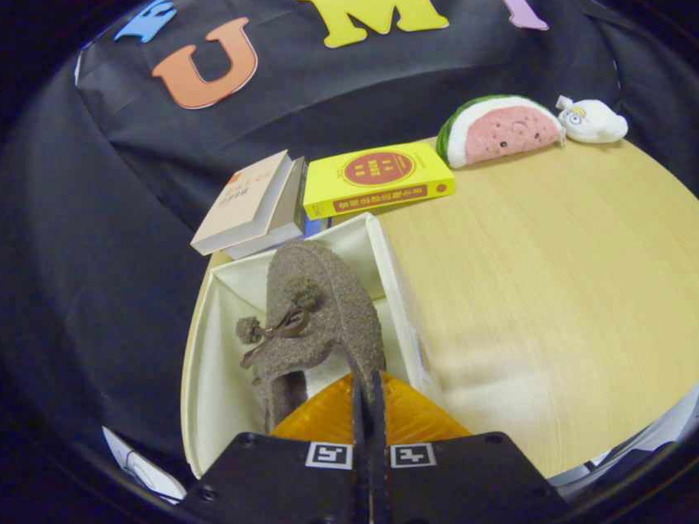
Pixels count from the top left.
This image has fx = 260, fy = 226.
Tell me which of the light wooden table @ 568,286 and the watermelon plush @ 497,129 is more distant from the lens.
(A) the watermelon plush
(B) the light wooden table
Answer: (A)
